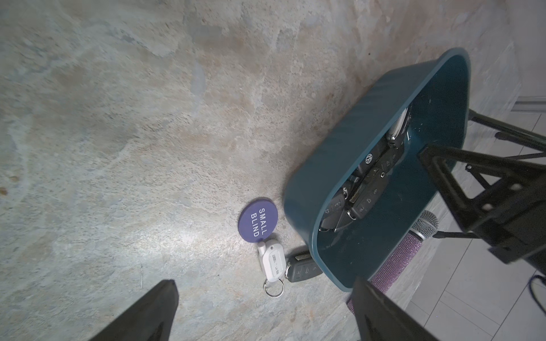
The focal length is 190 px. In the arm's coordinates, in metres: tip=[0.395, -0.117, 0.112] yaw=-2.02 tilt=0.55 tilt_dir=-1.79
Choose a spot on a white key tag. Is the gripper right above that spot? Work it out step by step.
White key tag: at (270, 249)
Spot straight below the gripper: (211, 204)
Gap right in the image ≈ 0.056 m
Gap up in the image ≈ -0.063 m
Image right, in the arm's axes = (cos(yaw), sin(yaw)) = (cos(-2.02), sin(-2.02)) = (-0.434, -0.901)
Image up, in the arm's axes = (-sin(yaw), cos(yaw)) = (0.901, -0.434)
Move = gap right × image right + gap up × image up = 0.056 × (-0.434, -0.901) + (-0.063) × (0.901, -0.434) = (-0.081, -0.023) m
Target = tip + move = (0.395, -0.117) + (-0.081, -0.023) = (0.314, -0.140) m
Length of the move = √((-0.081)² + (-0.023)²) = 0.084 m
Lined up (within 0.02 m)? 0.084 ≥ 0.02, so no
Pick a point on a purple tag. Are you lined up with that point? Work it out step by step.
Purple tag: at (258, 218)
Spot straight below the gripper: (211, 204)
Gap right in the image ≈ 0.046 m
Gap up in the image ≈ -0.026 m
Image right, in the arm's axes = (cos(yaw), sin(yaw)) = (cos(-2.02), sin(-2.02)) = (-0.434, -0.901)
Image up, in the arm's axes = (-sin(yaw), cos(yaw)) = (0.901, -0.434)
Move = gap right × image right + gap up × image up = 0.046 × (-0.434, -0.901) + (-0.026) × (0.901, -0.434) = (-0.043, -0.030) m
Target = tip + move = (0.395, -0.117) + (-0.043, -0.030) = (0.352, -0.147) m
Length of the move = √((-0.043)² + (-0.030)²) = 0.052 m
Lined up (within 0.02 m)? 0.052 ≥ 0.02, so no
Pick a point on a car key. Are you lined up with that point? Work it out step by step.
Car key: at (302, 268)
Spot straight below the gripper: (211, 204)
Gap right in the image ≈ 0.101 m
Gap up in the image ≈ -0.106 m
Image right, in the arm's axes = (cos(yaw), sin(yaw)) = (cos(-2.02), sin(-2.02)) = (-0.434, -0.901)
Image up, in the arm's axes = (-sin(yaw), cos(yaw)) = (0.901, -0.434)
Move = gap right × image right + gap up × image up = 0.101 × (-0.434, -0.901) + (-0.106) × (0.901, -0.434) = (-0.139, -0.045) m
Target = tip + move = (0.395, -0.117) + (-0.139, -0.045) = (0.256, -0.162) m
Length of the move = √((-0.139)² + (-0.045)²) = 0.146 m
Lined up (within 0.02 m)? 0.146 ≥ 0.02, so no
